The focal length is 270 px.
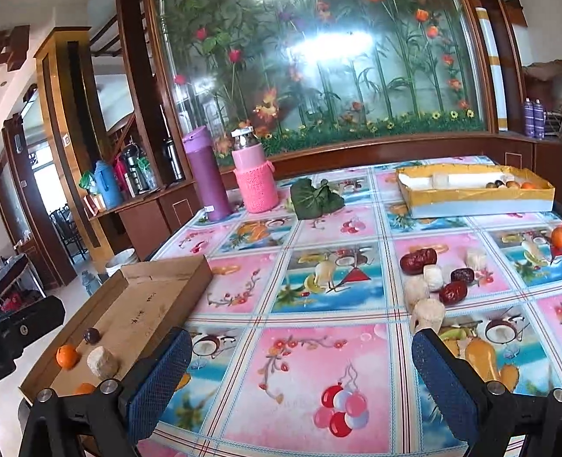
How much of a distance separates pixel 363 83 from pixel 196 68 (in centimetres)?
97.5

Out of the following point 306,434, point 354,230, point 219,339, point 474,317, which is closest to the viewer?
point 306,434

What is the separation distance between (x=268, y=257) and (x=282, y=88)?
123.8 cm

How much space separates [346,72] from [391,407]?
147.9 cm

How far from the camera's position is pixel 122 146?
1.883 metres

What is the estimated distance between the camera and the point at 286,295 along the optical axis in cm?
30.5

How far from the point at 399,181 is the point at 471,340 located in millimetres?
364

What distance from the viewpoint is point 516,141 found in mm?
959

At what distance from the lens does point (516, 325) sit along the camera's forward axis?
0.524ft

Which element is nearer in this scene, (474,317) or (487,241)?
(474,317)

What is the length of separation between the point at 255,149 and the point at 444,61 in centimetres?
131.3

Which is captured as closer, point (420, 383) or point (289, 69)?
point (420, 383)

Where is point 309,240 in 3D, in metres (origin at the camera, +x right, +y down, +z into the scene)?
(0.044, 0.018, 0.418)

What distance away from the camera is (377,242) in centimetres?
35.7

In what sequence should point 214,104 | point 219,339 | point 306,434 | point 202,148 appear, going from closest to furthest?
point 306,434
point 219,339
point 202,148
point 214,104

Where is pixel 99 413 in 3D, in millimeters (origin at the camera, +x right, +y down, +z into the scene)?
(-52, 49, 48)

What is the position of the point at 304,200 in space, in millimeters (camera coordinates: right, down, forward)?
(43, -52, 499)

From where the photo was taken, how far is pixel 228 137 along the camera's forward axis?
1.513 m

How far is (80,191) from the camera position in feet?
5.707

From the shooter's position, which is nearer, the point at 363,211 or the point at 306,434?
the point at 306,434

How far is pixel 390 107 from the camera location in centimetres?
126.2

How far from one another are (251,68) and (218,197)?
42.38 inches

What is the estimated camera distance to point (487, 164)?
0.502m
